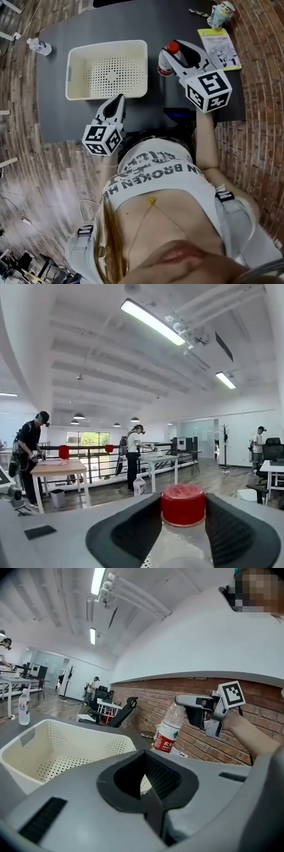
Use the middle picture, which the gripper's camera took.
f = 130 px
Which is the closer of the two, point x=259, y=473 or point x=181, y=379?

point x=259, y=473

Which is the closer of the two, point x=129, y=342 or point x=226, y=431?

point x=129, y=342

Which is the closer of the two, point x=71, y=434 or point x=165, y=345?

point x=165, y=345

